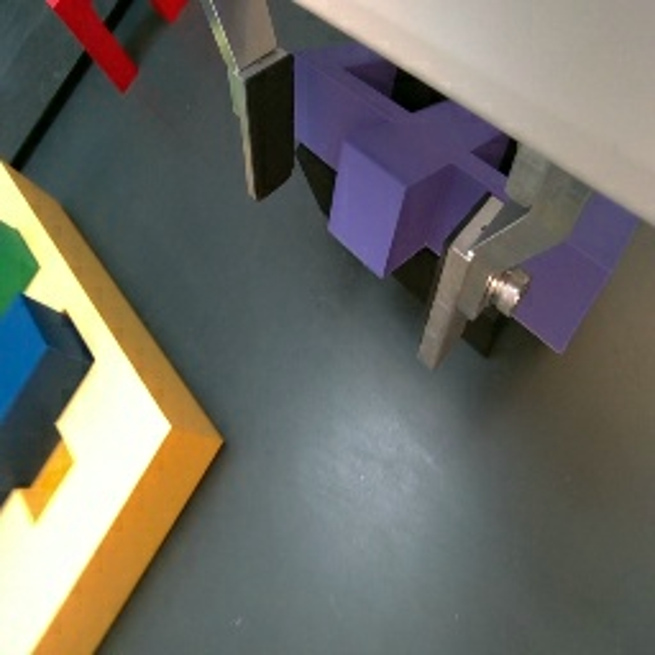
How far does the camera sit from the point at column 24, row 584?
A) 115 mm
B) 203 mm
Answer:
B) 203 mm
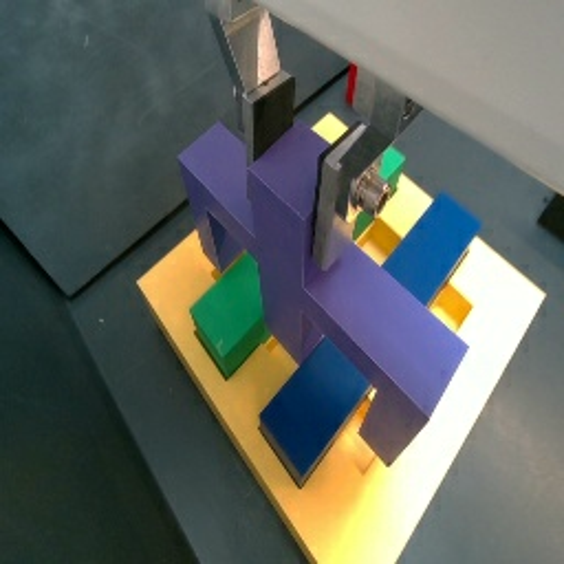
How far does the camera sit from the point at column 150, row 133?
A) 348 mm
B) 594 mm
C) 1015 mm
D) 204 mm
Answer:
A) 348 mm
